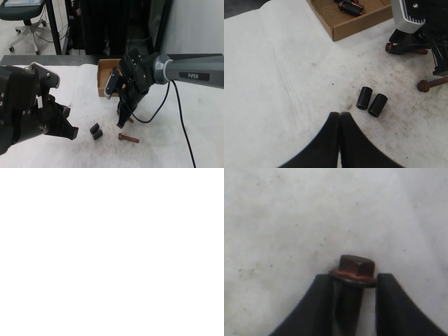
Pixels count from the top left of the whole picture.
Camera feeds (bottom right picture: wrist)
The depth of the bolt at pixel [356, 266] is 11.6 centimetres.
The point at [242, 186] has a depth from the camera of 12.4 centimetres.
The point at [422, 178] appears at a camera distance of 13.3 centimetres.
